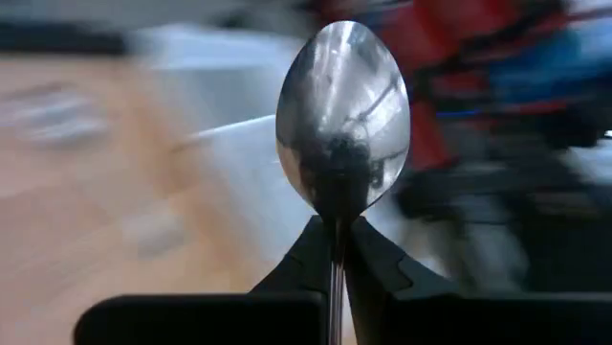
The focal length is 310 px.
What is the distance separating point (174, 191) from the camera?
1.034ft

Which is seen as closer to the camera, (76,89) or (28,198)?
(28,198)

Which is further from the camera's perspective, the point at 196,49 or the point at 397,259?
the point at 196,49

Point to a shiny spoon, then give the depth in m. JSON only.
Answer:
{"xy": [341, 114], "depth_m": 0.093}

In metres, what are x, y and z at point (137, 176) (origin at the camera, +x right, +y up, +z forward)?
(-0.162, -0.001, 0.291)

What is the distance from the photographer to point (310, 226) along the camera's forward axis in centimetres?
9.3

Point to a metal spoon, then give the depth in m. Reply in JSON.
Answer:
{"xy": [336, 222], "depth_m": 0.094}

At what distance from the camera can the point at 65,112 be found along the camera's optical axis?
0.868 feet

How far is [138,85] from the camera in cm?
33.2

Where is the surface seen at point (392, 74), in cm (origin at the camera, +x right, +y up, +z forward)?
(2.7, 3.3, 10.1)

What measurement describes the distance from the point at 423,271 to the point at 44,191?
0.277 m

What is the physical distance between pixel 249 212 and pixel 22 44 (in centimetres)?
25.2

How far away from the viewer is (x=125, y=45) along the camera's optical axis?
33.2 cm

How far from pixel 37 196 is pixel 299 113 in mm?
239

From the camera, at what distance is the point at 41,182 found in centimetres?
23.1

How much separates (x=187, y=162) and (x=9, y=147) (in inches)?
5.70

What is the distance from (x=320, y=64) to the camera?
9.7cm

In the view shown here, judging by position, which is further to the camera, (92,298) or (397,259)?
(92,298)

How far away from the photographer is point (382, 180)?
0.098 meters
